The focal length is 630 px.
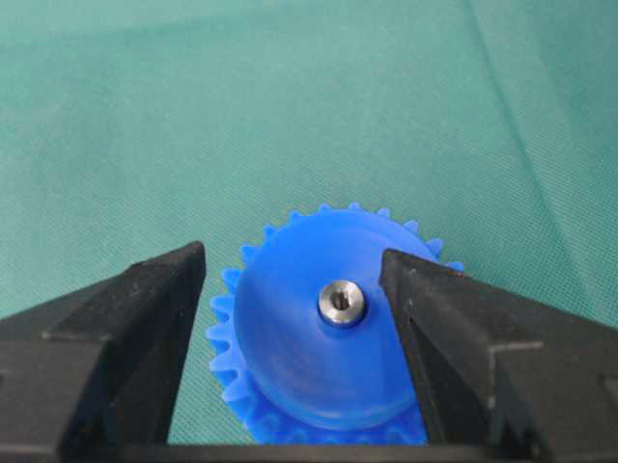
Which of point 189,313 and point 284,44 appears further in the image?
point 284,44

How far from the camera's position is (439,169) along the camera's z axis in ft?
0.780

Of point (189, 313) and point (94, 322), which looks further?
point (189, 313)

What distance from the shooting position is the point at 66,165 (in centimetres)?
24.8

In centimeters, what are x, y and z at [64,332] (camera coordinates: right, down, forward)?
(-3.8, 1.4, 9.9)

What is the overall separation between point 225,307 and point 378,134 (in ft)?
0.334

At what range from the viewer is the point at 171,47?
27.2 cm

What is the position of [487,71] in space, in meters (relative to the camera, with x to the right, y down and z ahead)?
(0.075, -0.069, 0.257)

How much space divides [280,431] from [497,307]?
0.262ft

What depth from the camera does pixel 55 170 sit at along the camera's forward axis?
0.810 feet

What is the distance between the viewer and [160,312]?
0.397ft

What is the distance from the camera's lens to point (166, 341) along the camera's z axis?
0.130 meters

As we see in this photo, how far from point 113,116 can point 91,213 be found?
0.149 feet

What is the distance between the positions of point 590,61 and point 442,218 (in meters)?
0.098

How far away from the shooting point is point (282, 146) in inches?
9.70

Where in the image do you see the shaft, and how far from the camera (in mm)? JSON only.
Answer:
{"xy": [343, 302], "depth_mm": 169}

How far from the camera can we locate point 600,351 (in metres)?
0.092

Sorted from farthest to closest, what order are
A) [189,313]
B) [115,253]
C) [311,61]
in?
[311,61]
[115,253]
[189,313]
